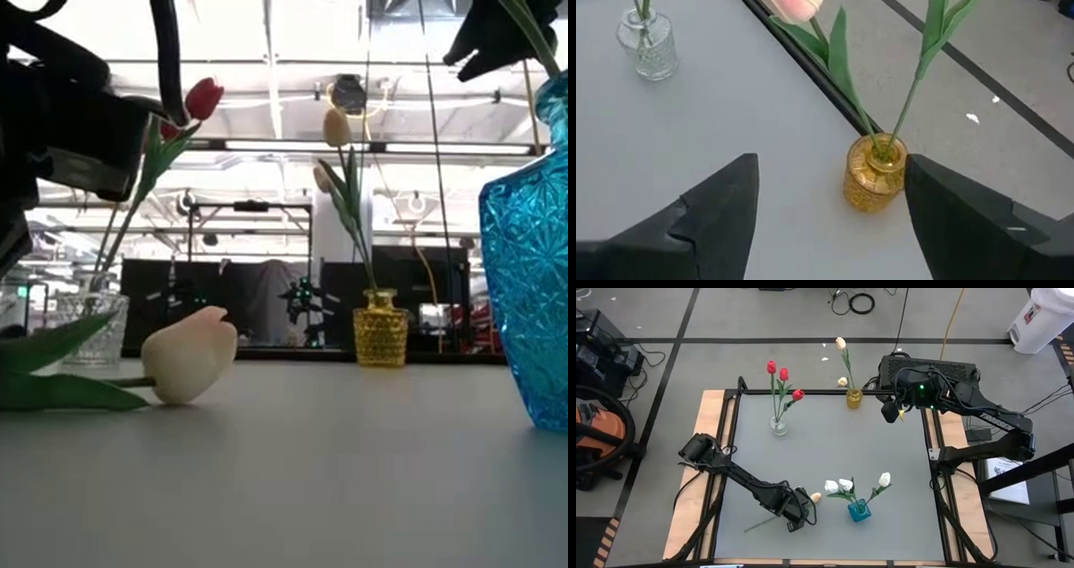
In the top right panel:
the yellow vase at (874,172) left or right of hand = right
